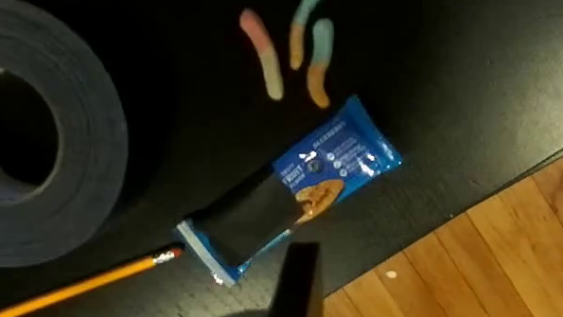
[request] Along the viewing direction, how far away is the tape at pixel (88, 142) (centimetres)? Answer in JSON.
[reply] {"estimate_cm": 41.0}
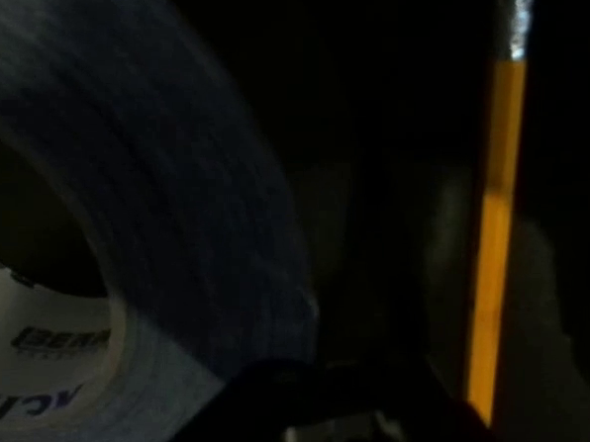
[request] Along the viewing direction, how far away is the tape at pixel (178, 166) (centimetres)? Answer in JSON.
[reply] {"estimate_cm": 12.2}
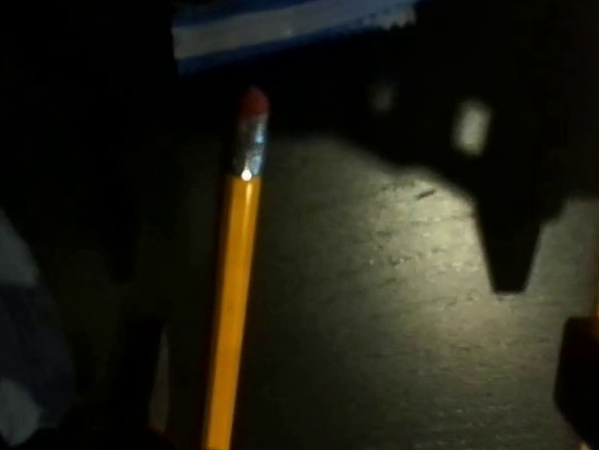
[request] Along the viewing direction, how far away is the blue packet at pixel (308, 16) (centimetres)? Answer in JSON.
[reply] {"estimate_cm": 14.0}
